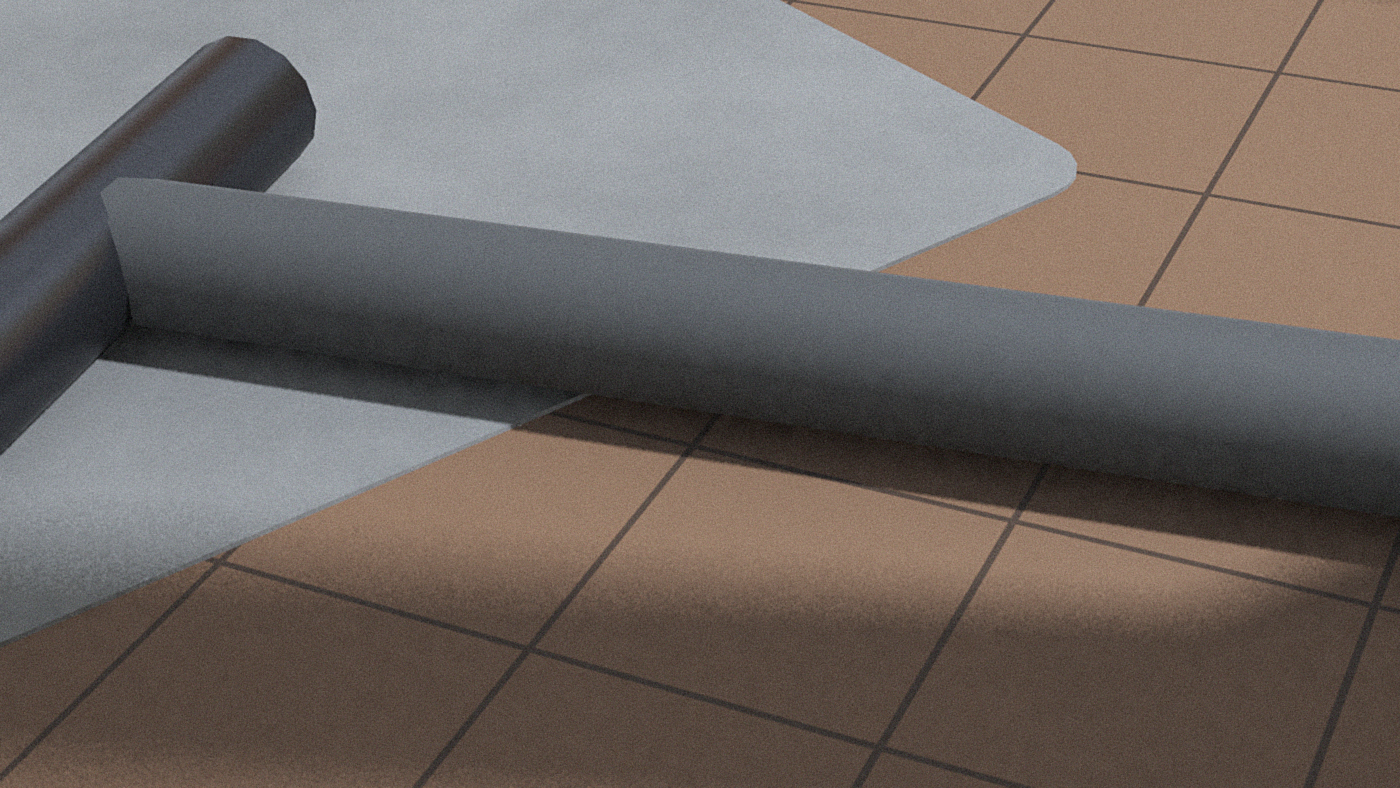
The real-world distance between the surface at (1098,391) and the surface at (977,725) is approximately 55 mm.
The segment joining the surface at (34,181) and the surface at (147,81) has a length of 44 mm.
Of the surface at (977,725) and the surface at (589,245), the one farther from the camera is the surface at (589,245).
From the surface at (589,245) to the surface at (1026,676) it is 99 mm.
Checking the surface at (1026,676) against the surface at (147,81), the one with less depth is the surface at (1026,676).
Relative to the camera, the surface at (1098,391) sits at a depth of 326 mm.
